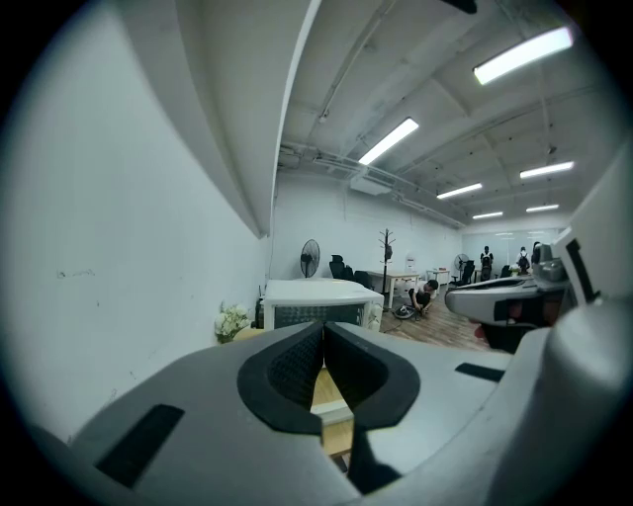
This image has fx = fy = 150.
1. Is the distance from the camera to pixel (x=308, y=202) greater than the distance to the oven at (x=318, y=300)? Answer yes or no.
Yes
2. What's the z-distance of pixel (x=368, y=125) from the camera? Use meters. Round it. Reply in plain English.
Pixel (x=368, y=125) sits 1.88 meters from the camera.
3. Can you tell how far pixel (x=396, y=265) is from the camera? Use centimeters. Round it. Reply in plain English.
Relative to the camera, pixel (x=396, y=265) sits at a depth of 404 centimeters.
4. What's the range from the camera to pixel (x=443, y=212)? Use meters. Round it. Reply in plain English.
From the lens, pixel (x=443, y=212) is about 4.29 meters away.
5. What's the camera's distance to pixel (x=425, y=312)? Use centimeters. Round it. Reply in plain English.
The estimated depth of pixel (x=425, y=312) from the camera is 263 centimeters.
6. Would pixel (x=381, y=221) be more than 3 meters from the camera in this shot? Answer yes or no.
Yes
